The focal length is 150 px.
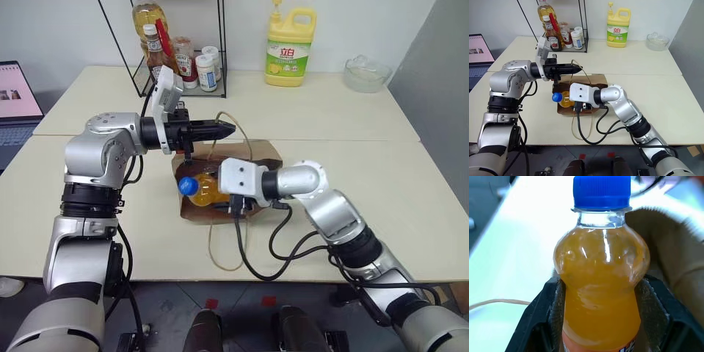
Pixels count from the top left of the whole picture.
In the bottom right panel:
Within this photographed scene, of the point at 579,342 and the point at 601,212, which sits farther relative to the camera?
the point at 579,342

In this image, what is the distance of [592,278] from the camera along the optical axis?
76 millimetres

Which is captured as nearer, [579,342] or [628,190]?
[628,190]

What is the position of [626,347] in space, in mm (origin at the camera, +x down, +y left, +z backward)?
(57, -28, -98)

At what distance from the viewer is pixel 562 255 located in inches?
3.22

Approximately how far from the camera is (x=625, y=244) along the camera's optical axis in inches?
3.03

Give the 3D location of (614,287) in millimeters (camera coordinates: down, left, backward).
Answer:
(13, -16, -77)

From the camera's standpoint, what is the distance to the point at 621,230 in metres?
0.079

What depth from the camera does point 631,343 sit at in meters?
0.099

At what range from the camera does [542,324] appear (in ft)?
0.192

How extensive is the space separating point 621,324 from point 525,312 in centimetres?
5.6

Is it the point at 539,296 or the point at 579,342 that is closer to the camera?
the point at 539,296

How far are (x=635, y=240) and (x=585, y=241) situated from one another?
0.028 metres

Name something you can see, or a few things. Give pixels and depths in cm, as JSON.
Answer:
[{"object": "orange drink bottle", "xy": [601, 282], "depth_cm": 7.6}]

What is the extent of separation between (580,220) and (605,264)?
2.8 centimetres

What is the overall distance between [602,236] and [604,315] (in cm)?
4.6

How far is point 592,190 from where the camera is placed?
67 mm

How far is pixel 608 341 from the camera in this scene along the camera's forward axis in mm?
93
